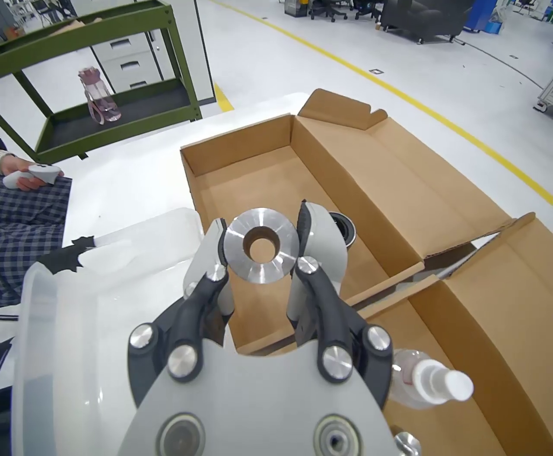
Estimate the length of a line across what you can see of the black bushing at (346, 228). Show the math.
Actual size ~ 4.1 cm
Edge pixels: (338, 212), (353, 243)
Size in pixels = sqrt((353 - 338)**2 + (243 - 212)**2) = 34 px
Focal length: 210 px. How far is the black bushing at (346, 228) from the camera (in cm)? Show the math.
Depth = focal length * actual size / size in pixels = 210 * 4.1 / 34 = 25.3 cm
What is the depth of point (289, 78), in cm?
199.3
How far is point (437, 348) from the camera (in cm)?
22.2
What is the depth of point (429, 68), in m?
2.13
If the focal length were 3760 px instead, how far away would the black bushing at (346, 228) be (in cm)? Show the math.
Depth = focal length * actual size / size in pixels = 3760 * 4.1 / 34 = 453.4 cm
